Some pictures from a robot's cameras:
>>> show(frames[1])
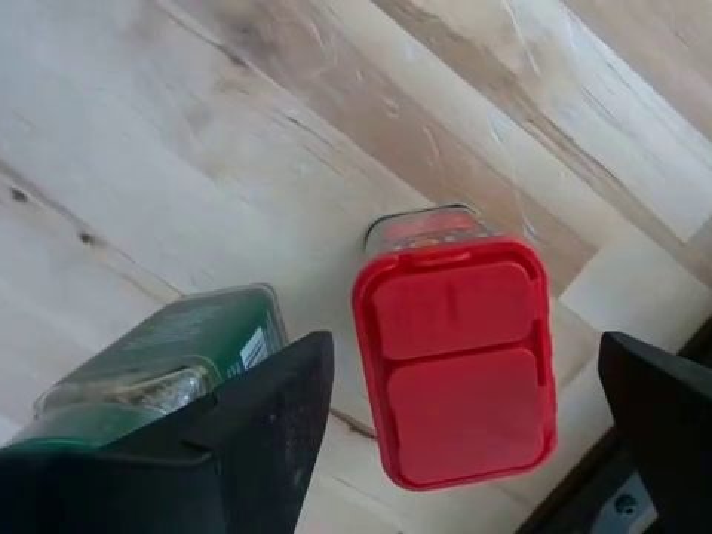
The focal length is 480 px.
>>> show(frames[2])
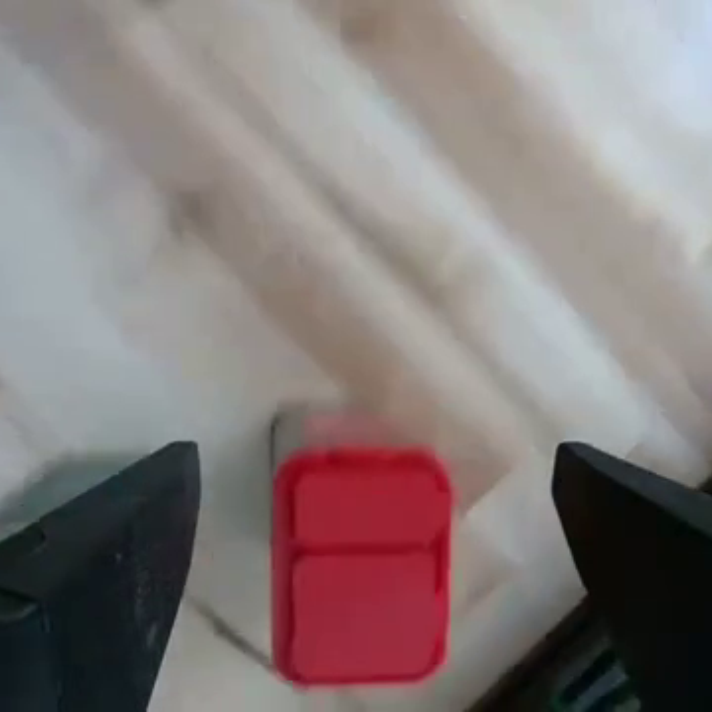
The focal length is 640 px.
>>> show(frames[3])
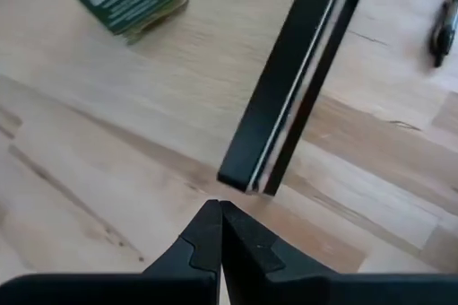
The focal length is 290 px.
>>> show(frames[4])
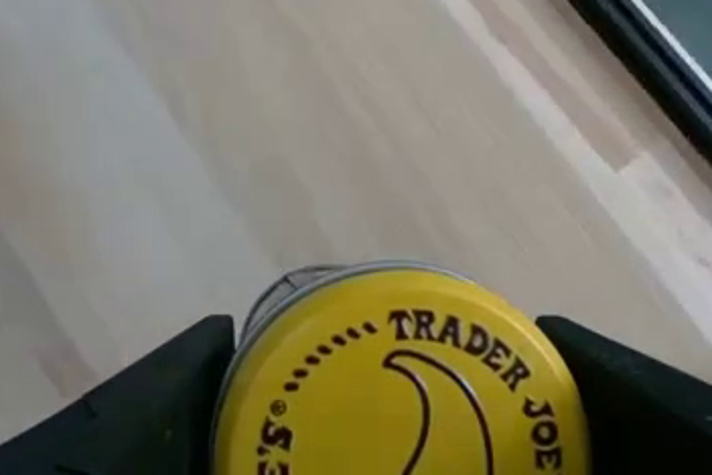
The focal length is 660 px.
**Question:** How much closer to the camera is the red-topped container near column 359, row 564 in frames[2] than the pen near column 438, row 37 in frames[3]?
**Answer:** 7.0 centimeters

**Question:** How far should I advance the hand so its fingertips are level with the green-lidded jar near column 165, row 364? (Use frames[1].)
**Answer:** approx. 0.9 centimeters

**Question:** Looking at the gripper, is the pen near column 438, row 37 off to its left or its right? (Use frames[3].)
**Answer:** right

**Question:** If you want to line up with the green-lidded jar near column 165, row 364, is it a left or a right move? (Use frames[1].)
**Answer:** left

